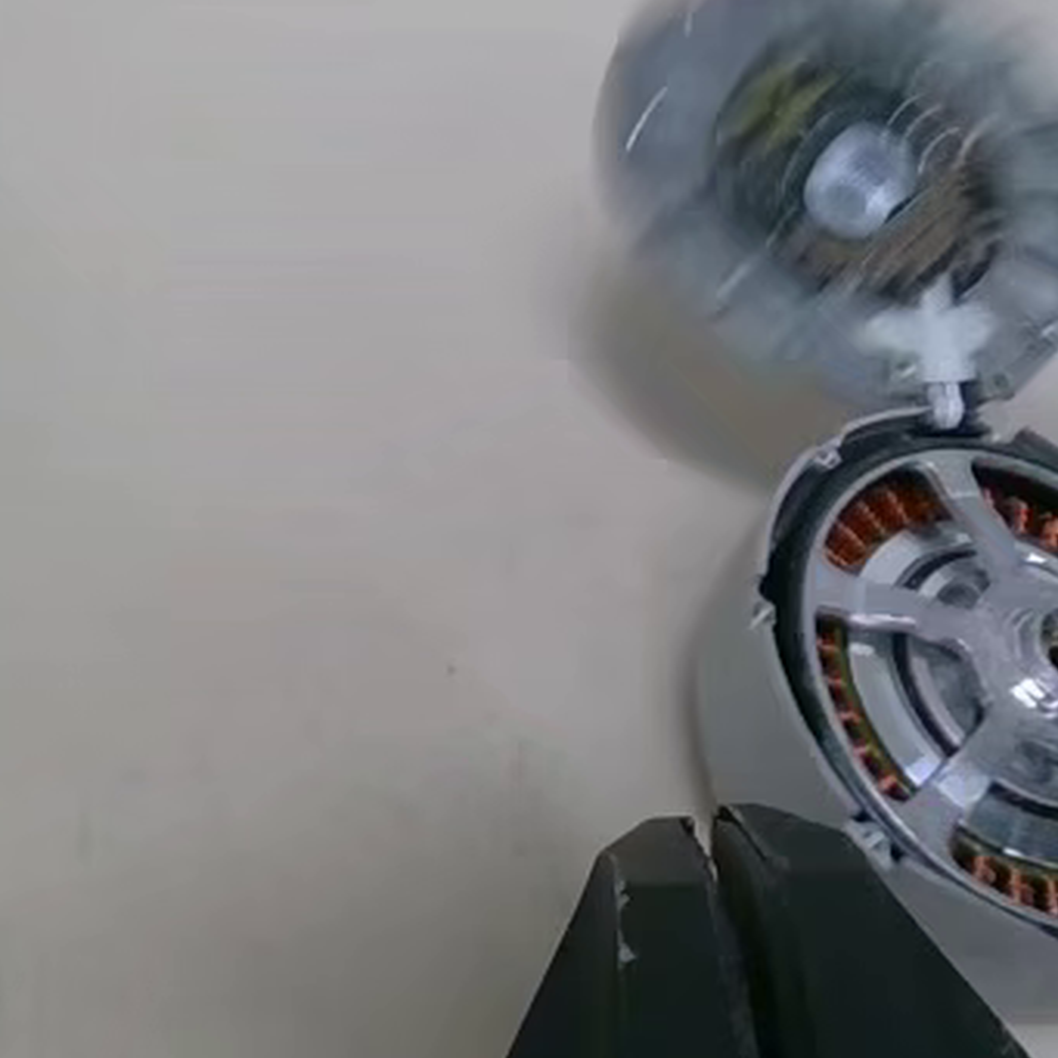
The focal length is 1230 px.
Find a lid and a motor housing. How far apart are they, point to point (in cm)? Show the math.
Lid: pixel (854, 181), depth ≈ 18.5 cm
Motor housing: pixel (1019, 699), depth ≈ 16.2 cm
Gap in the image plane ≈ 8.1 cm
Depth gap = 18.5 − 16.2 = 2.3 cm
Distance = √(gap in the image plane² + depth gap²) = √(8.1² + 2.3²) = 8.4 cm
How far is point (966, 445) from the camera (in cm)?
18.4
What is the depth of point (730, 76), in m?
0.181
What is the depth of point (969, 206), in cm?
18.5
